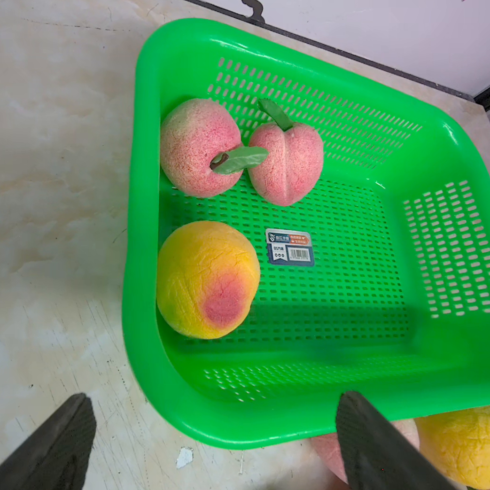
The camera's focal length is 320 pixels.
Operator: How far forward, along the gripper's axis, is the green basket located at <407, 322> from the tips of the jaws? Answer in cm. Round it. Just the number.
Robot: 21
Operator: After a 40 cm push forward along its pointing axis, is the end effector still shy of the pink peach located at <200, 130>? (yes/no)
Robot: no
Operator: What translation, sideways and vertical only, points the jaws at the pink peach located at <200, 130>? Answer in cm. Round it. Just the number. Positive means right and up.
Robot: -1, 5
Operator: Which side of the fingers is the green basket located at <407, 322> on, and how far over? Answer in cm. Round it. Just the number. Use signs: + is right.
Robot: 22
